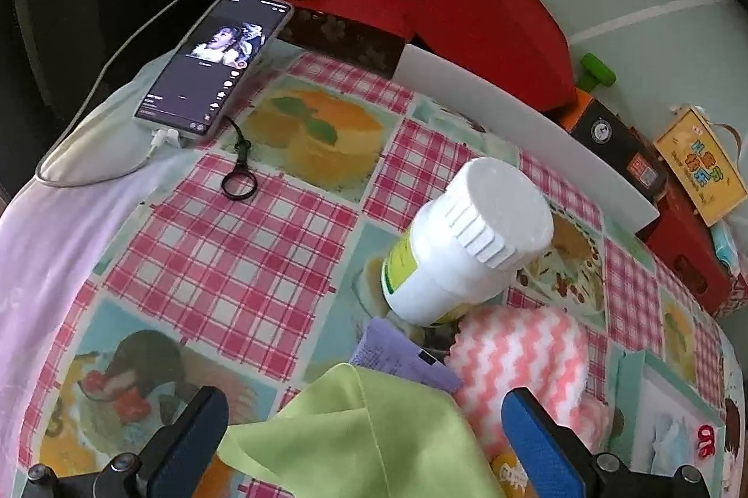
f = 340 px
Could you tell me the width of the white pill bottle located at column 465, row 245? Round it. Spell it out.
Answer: Two inches
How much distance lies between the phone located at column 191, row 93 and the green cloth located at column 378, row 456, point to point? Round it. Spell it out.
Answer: Eleven inches
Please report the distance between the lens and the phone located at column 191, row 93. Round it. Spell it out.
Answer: Eight inches
